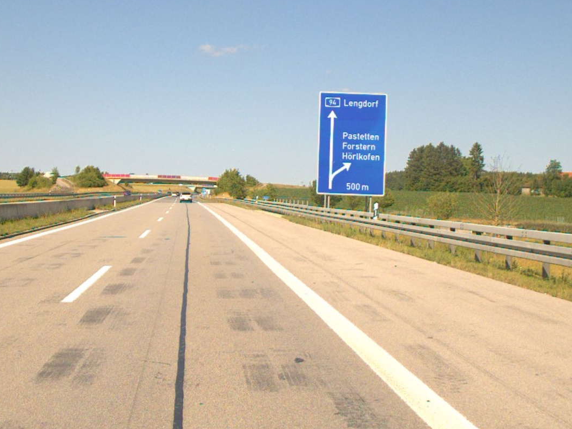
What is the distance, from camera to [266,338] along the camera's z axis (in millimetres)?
9598

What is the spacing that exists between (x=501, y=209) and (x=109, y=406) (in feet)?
196

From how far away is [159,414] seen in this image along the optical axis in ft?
20.4

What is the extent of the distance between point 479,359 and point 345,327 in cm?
246

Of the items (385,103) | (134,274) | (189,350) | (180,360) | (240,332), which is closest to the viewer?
(180,360)

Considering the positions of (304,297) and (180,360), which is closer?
(180,360)

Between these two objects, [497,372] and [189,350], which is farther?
[189,350]

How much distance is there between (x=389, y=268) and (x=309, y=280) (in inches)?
138

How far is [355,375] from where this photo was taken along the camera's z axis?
7740mm

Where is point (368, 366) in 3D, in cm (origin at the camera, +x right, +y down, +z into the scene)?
(75, 132, 812)

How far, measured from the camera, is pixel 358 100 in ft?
165

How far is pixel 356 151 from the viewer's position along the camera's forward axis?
50.5 m

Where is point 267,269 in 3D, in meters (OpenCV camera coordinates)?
(-0.40, 1.10, 18.13)

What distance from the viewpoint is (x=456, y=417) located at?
21.3 ft

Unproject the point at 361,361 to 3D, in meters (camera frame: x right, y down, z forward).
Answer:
(0.70, 1.33, 8.39)

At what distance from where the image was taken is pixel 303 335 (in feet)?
32.1

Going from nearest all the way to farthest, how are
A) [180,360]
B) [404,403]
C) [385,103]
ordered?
[404,403] < [180,360] < [385,103]

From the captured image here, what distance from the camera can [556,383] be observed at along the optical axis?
24.5 ft

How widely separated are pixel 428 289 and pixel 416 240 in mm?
12045

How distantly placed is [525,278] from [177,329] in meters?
8.59

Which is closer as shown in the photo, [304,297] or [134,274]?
[304,297]

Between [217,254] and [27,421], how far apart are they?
1683 cm

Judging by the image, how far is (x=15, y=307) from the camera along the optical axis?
38.4ft
